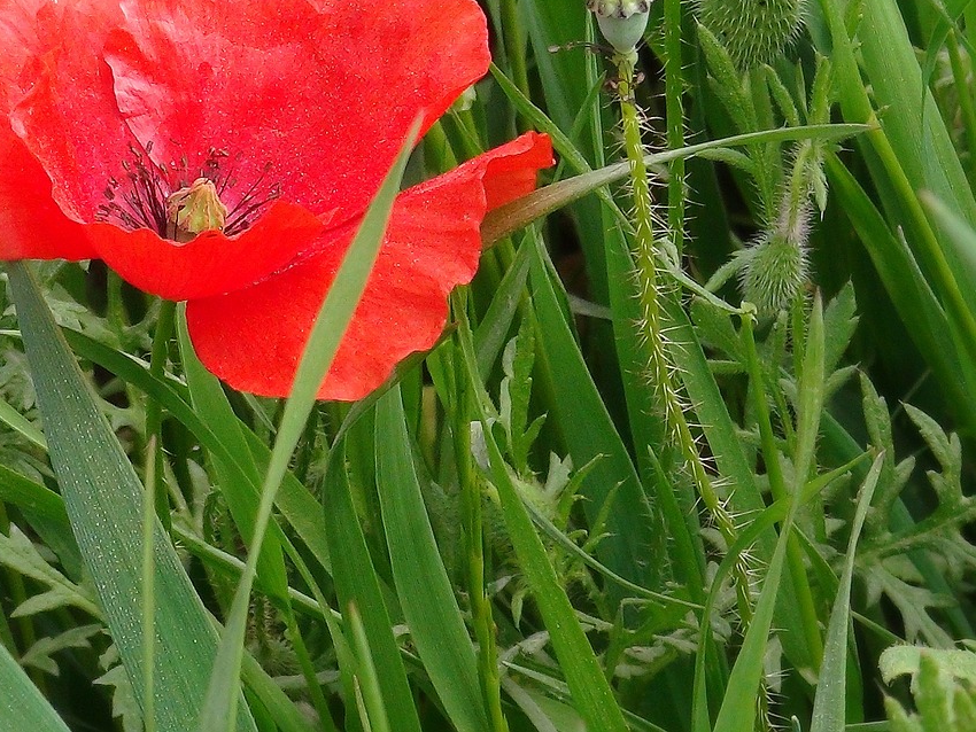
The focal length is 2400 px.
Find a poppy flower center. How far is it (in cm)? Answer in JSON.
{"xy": [184, 196], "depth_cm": 26.9}
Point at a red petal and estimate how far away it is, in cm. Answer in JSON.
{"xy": [293, 52], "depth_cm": 26.6}
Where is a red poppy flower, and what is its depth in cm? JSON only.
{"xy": [193, 123], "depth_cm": 27.4}
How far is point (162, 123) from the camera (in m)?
0.272
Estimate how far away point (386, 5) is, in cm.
26.1
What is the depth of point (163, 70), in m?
0.266
